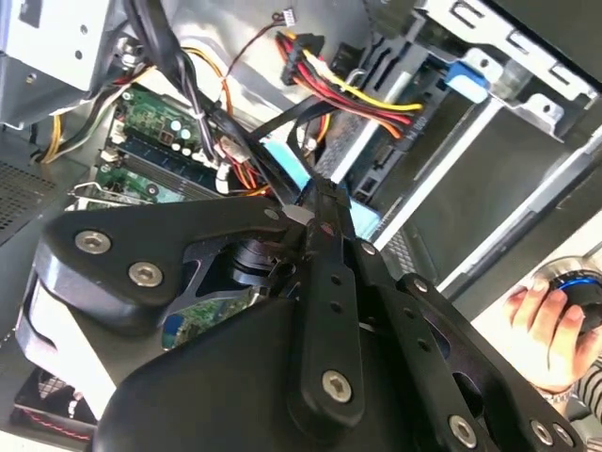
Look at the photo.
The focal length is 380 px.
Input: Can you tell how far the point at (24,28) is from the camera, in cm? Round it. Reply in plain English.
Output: Looks like 14 cm.
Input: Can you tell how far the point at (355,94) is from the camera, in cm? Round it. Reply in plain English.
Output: Looks like 17 cm.
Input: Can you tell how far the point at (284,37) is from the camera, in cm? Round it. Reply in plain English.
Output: Looks like 18 cm.
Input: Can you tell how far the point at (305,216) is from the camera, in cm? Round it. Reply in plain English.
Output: Looks like 13 cm.
